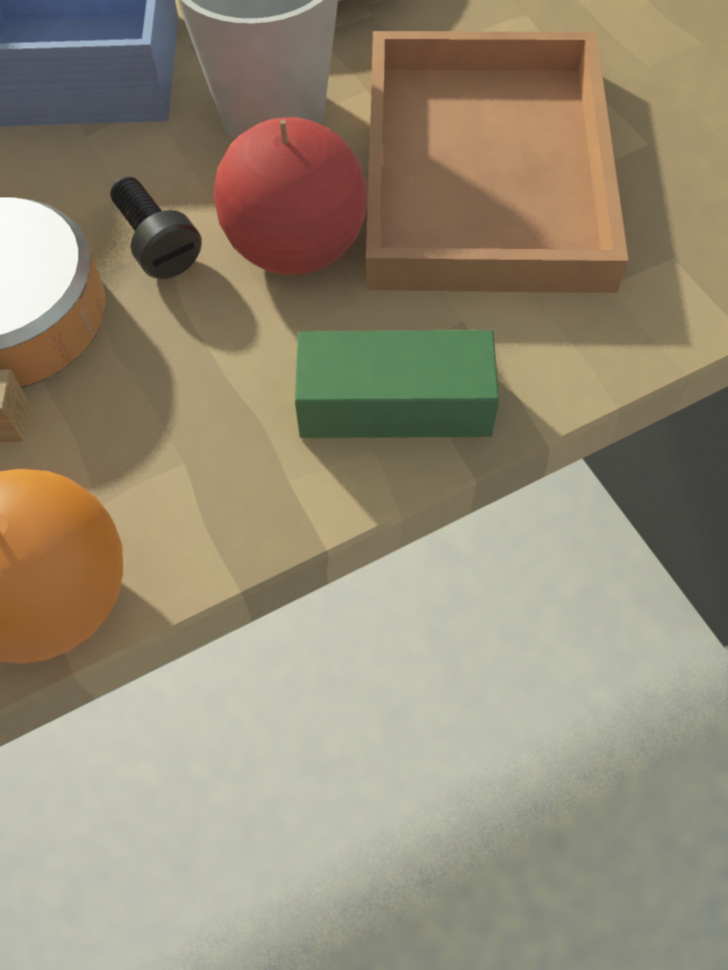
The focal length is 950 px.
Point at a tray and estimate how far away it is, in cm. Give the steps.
Pixel: (491, 165)
Edges: (369, 160), (613, 162)
Apparent span = √((613 − 369)² + (162 − 160)²) = 244 px
Physical span ≈ 11.3 cm
Distance = focal length × physical span / apparent span = 950 × 11.3 / 244 = 44.0 cm
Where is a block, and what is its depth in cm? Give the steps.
Pixel: (396, 384)
Edges: (296, 384), (497, 383)
Apparent span = √((497 − 296)² + (384 − 383)²) = 201 px
Physical span ≈ 7.9 cm
Distance = focal length × physical span / apparent span = 950 × 7.9 / 201 = 37.3 cm
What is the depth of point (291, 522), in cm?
37.7
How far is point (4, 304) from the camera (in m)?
0.387
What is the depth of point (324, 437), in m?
0.394
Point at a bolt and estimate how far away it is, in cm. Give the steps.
Pixel: (156, 231)
Edges: (115, 182), (185, 269)
Apparent span = √((185 − 115)² + (269 − 182)²) = 112 px
Physical span ≈ 5.2 cm
Distance = focal length × physical span / apparent span = 950 × 5.2 / 112 = 44.1 cm
